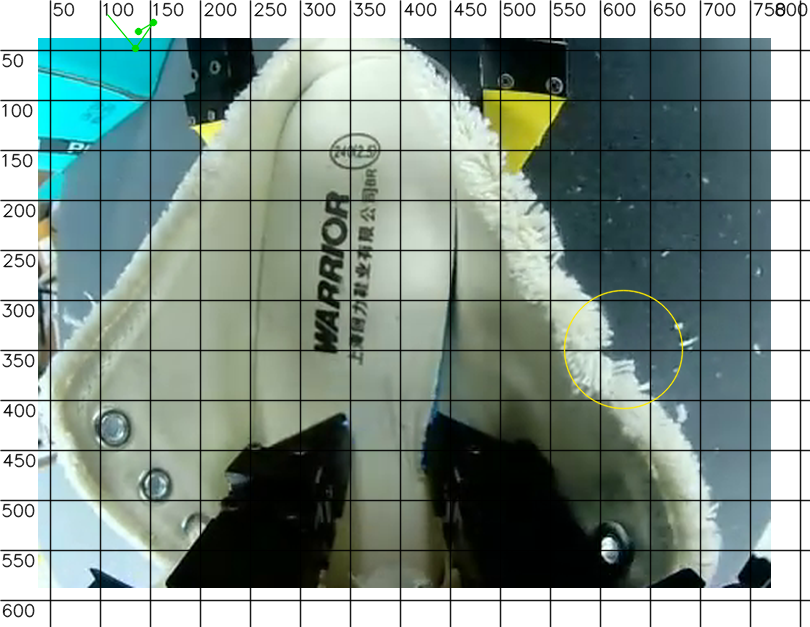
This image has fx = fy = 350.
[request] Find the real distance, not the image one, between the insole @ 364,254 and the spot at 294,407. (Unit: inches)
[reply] 2.2 inches.
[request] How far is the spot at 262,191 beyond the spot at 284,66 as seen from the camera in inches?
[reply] 0.9 inches.
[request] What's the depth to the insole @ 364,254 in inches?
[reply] 4.0 inches.
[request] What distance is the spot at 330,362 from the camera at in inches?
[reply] 4.3 inches.
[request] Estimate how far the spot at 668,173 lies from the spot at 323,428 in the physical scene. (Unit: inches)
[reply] 5.6 inches.
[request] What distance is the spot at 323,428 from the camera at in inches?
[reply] 3.8 inches.
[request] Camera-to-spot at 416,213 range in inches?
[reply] 3.8 inches.
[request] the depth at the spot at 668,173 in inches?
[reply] 3.4 inches.
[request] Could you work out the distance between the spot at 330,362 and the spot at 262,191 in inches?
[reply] 2.4 inches.
